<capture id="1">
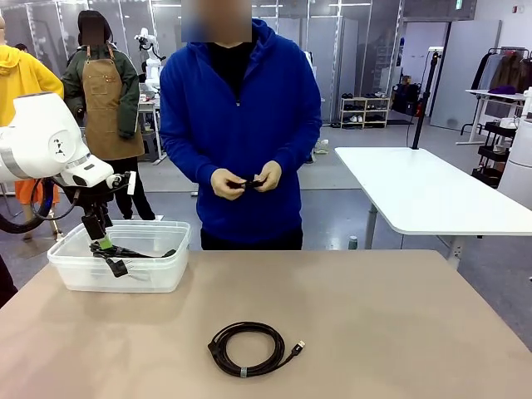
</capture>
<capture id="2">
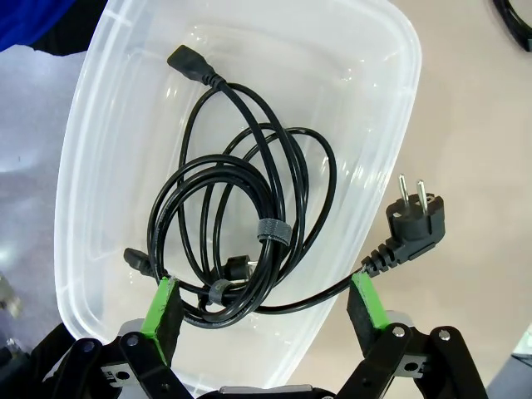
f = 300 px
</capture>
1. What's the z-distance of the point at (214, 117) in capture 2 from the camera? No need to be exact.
27 cm
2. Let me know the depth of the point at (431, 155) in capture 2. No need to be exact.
26 cm
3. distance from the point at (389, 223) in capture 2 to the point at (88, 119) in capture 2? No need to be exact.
21 cm
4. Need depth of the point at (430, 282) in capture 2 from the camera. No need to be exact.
29 cm
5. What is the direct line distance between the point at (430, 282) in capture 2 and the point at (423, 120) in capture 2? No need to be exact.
17 cm
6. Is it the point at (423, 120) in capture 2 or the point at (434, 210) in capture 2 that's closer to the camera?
The point at (434, 210) in capture 2
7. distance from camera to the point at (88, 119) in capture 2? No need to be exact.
19 cm
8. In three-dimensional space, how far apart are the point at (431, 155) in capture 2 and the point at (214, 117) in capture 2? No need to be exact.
21 cm
